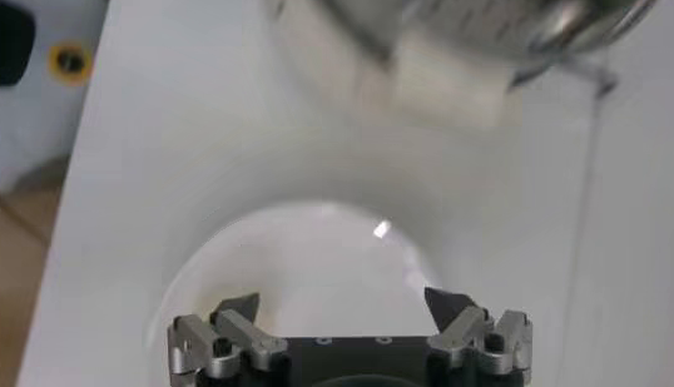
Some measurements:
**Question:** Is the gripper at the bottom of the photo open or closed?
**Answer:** The gripper is open.

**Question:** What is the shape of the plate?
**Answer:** It is round.

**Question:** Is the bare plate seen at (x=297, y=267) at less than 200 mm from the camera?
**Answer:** No

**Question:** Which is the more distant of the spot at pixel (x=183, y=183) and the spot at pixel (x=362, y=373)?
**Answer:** When the spot at pixel (x=183, y=183) and the spot at pixel (x=362, y=373) are compared by camera distance, the farther is the spot at pixel (x=183, y=183).

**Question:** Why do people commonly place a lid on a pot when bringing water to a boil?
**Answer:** A lid traps heat, which helps the water boil sooner.

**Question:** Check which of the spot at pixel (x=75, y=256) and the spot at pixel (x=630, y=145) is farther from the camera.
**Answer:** Depth comparison of the spot at pixel (x=75, y=256) and the spot at pixel (x=630, y=145): the farther is the spot at pixel (x=630, y=145).

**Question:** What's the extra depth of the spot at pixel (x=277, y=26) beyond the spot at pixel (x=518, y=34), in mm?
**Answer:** Behind the spot at pixel (x=518, y=34), at a greater camera distance, sits the spot at pixel (x=277, y=26), by 96 mm.

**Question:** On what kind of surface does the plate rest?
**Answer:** The plate rests on a flat, pale surface.

